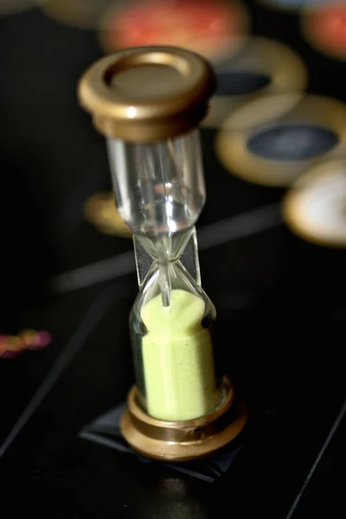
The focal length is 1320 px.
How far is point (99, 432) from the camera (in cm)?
30.7
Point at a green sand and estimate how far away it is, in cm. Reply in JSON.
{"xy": [177, 359], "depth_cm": 28.6}
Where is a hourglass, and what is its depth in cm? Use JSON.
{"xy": [165, 247], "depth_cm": 27.6}
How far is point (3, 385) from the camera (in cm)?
32.6
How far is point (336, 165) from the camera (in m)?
0.393
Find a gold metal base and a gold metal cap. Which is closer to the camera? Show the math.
Gold metal base: pixel (182, 431), depth ≈ 29.0 cm
Gold metal cap: pixel (148, 93), depth ≈ 25.4 cm
Comparison: 25.4 < 29.0
Answer: gold metal cap
